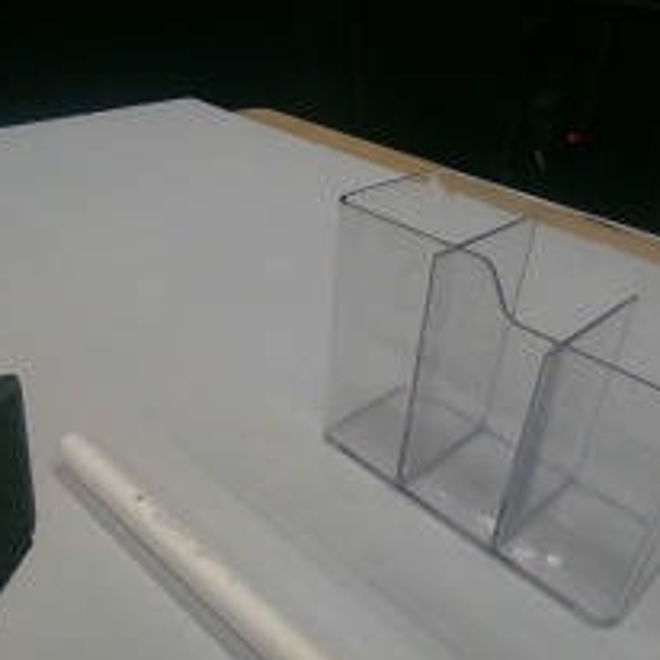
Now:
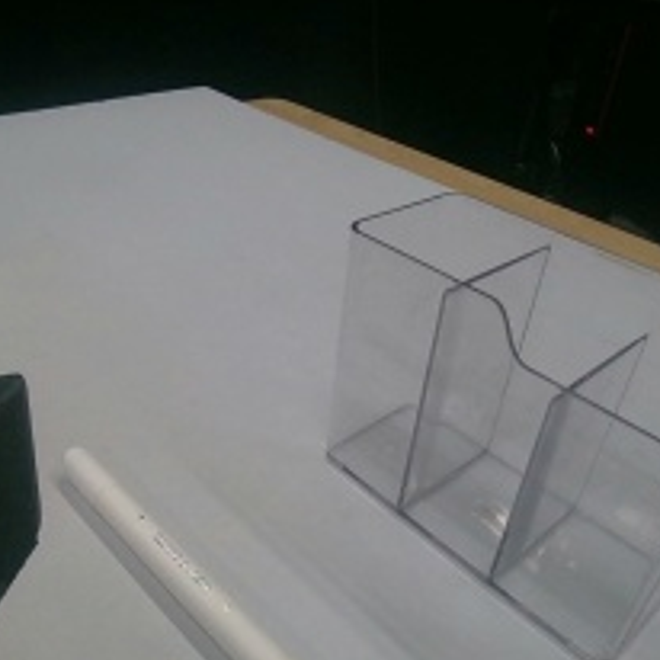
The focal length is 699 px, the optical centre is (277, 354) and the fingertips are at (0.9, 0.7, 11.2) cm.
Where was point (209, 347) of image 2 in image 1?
[202, 339]
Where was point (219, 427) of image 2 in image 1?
[214, 413]
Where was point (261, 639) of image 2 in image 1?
[263, 609]
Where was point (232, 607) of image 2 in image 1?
[233, 580]
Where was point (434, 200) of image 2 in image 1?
[422, 174]
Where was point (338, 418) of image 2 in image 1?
[333, 399]
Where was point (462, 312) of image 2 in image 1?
[454, 274]
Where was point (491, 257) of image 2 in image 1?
[482, 224]
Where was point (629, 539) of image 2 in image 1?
[629, 505]
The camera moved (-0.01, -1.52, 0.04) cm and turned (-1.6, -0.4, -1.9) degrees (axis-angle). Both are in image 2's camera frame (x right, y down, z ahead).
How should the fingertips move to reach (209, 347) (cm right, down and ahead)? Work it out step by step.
Match in image 1: (202, 339)
Lens distortion: small
With the camera's turn undone = (202, 339) rotated by (1.6, 0.4, 1.9) degrees = (208, 317)
Parallax in y = 317 − 347 = -30 px
Pixels from centre = 317 − 354 = -37 px
Depth = (focal length × move down − pixels from centre × move ahead) / parallax = (699 × (-1.52) − (-37) × 0.04) / (-30) = (-1062.48 − (-1.48)) / (-30) = -1061 / (-30) = 35.4 cm
Right of the camera = (x − centre x) × depth / focal length = (209 − 277) × 35.4 / 699 = -3.4 cm
Down from the camera = (y − centre y) × depth / focal length = (347 − 354) × 35.4 / 699 = -0.4 cm
From the fingertips = (right, down, depth) − fingertips = (-3.4, -0.4, 35.4) − (0.9, 0.7, 11.2) = (-4.3, -1.1, 24.2) cm
Between the fingers? no
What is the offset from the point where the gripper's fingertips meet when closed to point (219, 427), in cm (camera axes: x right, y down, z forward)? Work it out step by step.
Match in image 1: (214, 413)
Lens distortion: small
With the camera's turn undone = (214, 413) rotated by (1.6, 0.4, 1.9) degrees = (217, 391)
Parallax in y = 391 − 427 = -36 px
Pixels from centre = 391 − 354 = 37 px
Depth = (focal length × move down − pixels from centre × move ahead) / parallax = (699 × (-1.52) − 37 × 0.04) / (-36) = (-1062.48 − 1.48) / (-36) = -1063.96 / (-36) = 29.6 cm
Right of the camera = (x − centre x) × depth / focal length = (219 − 277) × 29.6 / 699 = -2.5 cm
Down from the camera = (y − centre y) × depth / focal length = (427 − 354) × 29.6 / 699 = 3.1 cm
From the fingertips = (right, down, depth) − fingertips = (-2.5, 3.1, 29.6) − (0.9, 0.7, 11.2) = (-3.4, 2.4, 18.4) cm
Between the fingers? no
